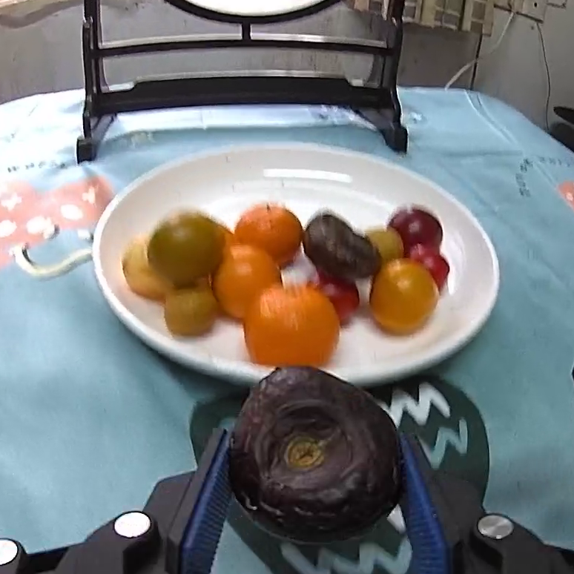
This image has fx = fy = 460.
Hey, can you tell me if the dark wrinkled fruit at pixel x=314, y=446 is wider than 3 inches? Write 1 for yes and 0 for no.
0
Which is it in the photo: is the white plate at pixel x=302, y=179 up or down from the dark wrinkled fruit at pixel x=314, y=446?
Up.
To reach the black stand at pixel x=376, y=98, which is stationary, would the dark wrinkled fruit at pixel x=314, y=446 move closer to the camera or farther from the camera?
Farther.
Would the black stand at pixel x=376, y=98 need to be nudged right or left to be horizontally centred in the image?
Left.
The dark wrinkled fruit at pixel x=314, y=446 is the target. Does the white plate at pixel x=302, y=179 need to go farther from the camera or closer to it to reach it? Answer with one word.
Closer.
